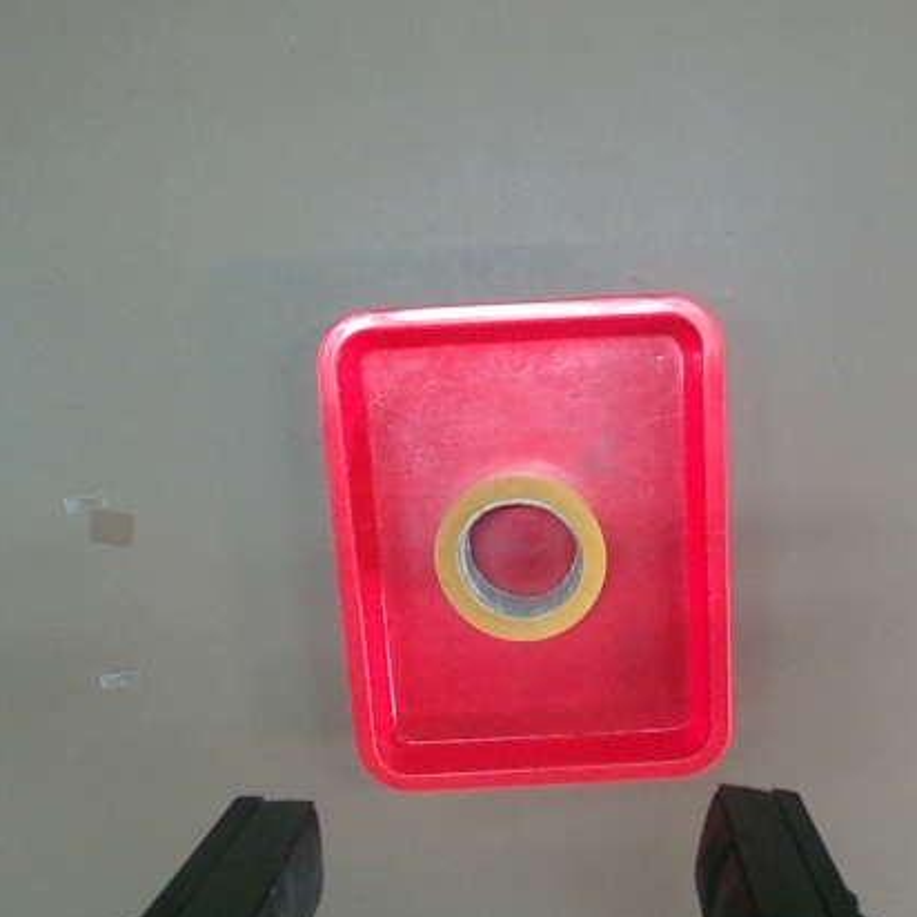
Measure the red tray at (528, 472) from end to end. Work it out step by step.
Actual size ≈ 33.1 cm
Edge pixels: (518, 305), (542, 783)
Apparent size = √((542 − 518)² + (783 − 305)²) = 479 px
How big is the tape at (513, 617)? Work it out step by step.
Actual size ≈ 11.4 cm
Edge pixels: (435, 557), (606, 557)
Apparent size = 606 − 435 = 171 px
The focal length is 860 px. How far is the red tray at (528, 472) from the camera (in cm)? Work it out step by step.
Distance = focal length × actual size ÷ apparent size = 860 × 33.1 ÷ 479 = 59.4 cm
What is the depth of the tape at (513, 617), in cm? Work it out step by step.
Distance = focal length × actual size ÷ apparent size = 860 × 11.4 ÷ 171 = 57.3 cm
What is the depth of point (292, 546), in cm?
61.0
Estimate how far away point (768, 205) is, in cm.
56.9
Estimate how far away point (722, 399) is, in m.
0.568
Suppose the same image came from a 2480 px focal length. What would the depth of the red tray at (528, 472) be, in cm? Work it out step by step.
Distance = focal length × actual size ÷ apparent size = 2480 × 33.1 ÷ 479 = 171.4 cm
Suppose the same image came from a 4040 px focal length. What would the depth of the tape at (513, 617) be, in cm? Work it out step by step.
Distance = focal length × actual size ÷ apparent size = 4040 × 11.4 ÷ 171 = 269.3 cm
